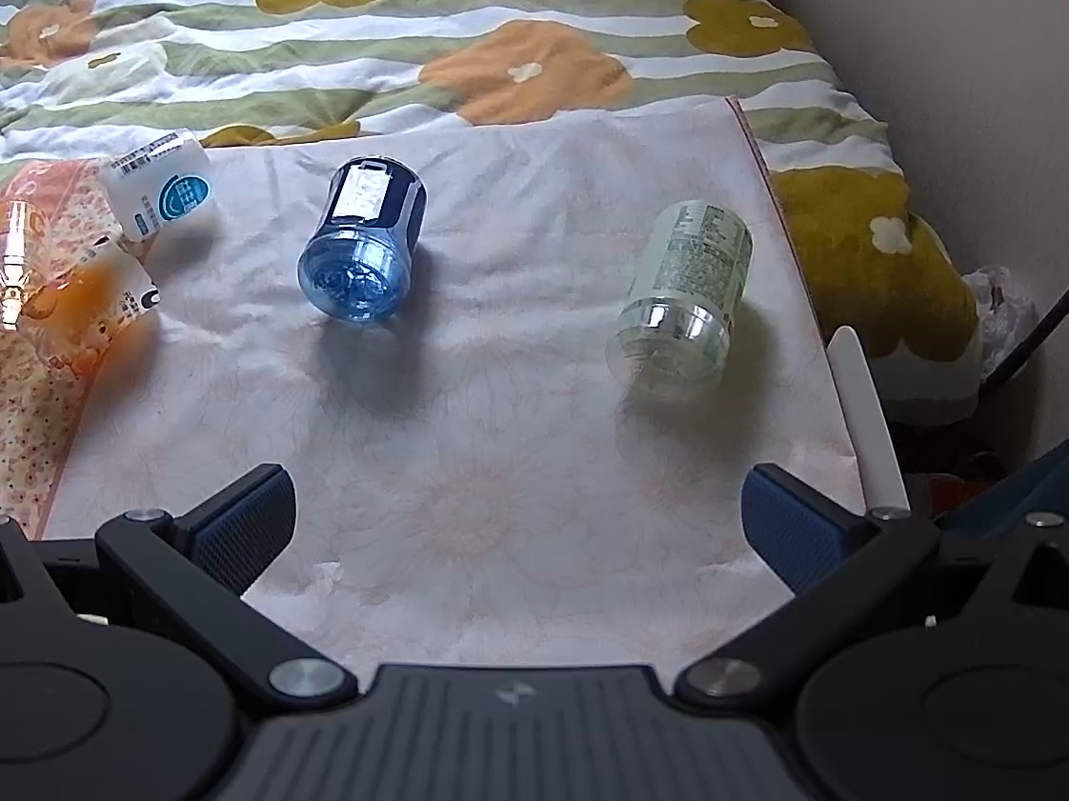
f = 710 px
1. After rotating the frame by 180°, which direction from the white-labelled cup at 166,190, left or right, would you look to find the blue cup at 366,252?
left
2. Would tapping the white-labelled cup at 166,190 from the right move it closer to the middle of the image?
no
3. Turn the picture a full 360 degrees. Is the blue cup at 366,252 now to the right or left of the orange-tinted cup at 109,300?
right
